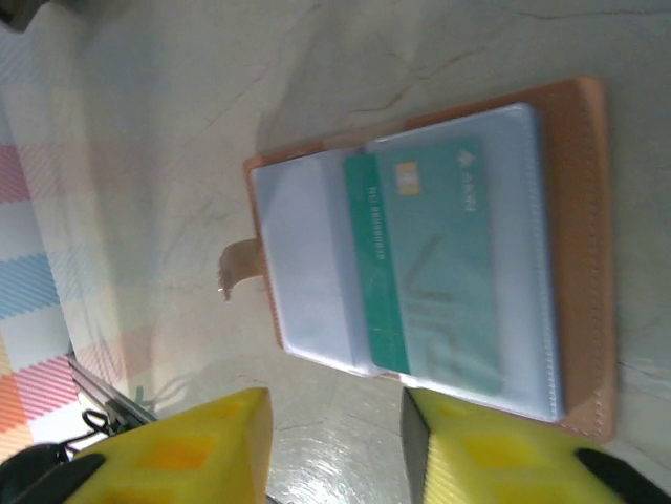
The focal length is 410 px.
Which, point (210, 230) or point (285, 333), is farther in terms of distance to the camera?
point (210, 230)

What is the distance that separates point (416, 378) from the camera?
15.7 centimetres

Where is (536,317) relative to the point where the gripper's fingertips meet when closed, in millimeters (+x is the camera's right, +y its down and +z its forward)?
(59, -16, 27)

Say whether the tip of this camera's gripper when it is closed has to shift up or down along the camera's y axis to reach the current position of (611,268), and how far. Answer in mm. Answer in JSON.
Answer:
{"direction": "up", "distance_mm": 31}

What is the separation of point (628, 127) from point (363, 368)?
0.409 feet

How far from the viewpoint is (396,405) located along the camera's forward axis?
0.18 metres

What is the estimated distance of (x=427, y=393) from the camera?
85mm

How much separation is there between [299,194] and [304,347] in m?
0.08

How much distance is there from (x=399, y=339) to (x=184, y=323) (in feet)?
0.72

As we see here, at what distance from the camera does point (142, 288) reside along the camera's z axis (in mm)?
371

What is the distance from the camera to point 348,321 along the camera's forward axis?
17.6 cm

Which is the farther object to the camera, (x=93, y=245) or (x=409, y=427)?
(x=93, y=245)

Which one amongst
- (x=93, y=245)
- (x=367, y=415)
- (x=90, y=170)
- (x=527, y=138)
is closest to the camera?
(x=527, y=138)

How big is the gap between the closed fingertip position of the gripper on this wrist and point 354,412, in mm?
121

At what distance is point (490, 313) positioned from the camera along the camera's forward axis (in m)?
0.13

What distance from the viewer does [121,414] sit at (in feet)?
1.65

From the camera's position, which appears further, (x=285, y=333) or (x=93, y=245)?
(x=93, y=245)

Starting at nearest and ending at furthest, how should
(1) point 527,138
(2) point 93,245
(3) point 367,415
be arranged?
(1) point 527,138, (3) point 367,415, (2) point 93,245

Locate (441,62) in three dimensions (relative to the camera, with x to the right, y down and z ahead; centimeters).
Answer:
(3.6, -6.2, 13.3)

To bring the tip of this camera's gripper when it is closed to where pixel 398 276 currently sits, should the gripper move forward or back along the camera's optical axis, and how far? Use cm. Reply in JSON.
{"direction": "forward", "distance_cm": 5.9}

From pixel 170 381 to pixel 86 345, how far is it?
0.28 m

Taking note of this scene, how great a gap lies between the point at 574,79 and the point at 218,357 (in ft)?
0.87

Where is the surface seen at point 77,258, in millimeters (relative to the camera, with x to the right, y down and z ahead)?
(-313, 7, 504)

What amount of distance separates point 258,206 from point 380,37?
97 mm

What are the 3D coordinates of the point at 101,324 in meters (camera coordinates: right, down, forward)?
(-0.279, 0.087, 0.497)

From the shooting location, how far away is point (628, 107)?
4.05 inches

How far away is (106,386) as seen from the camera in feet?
1.82
